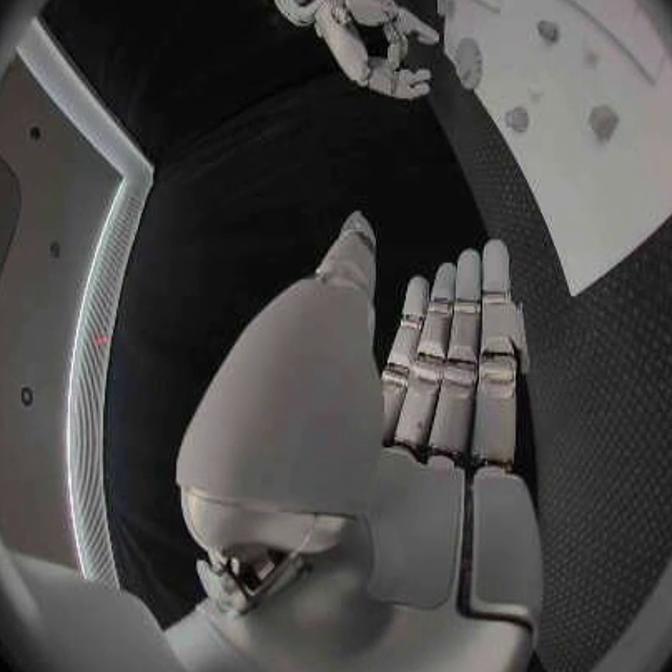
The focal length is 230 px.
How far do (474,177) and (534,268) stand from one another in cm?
16.8

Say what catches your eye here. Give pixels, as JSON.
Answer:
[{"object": "board", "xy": [641, 132]}, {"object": "gear", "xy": [468, 64]}]

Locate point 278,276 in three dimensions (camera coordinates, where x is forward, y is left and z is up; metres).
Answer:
(0.802, 0.210, 0.171)

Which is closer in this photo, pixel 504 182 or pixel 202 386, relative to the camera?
pixel 504 182

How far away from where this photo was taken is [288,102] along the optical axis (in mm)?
1057

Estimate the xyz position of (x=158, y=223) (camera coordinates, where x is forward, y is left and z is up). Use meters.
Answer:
(1.141, 1.163, 0.558)

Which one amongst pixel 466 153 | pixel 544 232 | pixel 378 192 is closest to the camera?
pixel 544 232

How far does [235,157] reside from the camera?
105.3 cm

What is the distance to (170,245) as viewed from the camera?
1.043m

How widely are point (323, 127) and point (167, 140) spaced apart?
125.2cm

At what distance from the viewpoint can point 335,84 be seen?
1.006 m

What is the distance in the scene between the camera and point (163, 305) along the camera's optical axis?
3.124 feet

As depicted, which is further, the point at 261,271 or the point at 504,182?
the point at 261,271

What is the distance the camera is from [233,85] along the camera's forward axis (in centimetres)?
98.2

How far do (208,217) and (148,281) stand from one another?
495 millimetres

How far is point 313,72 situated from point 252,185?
76.6cm

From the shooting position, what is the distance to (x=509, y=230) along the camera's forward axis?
8.89 inches

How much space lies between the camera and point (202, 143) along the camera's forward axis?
120.8cm
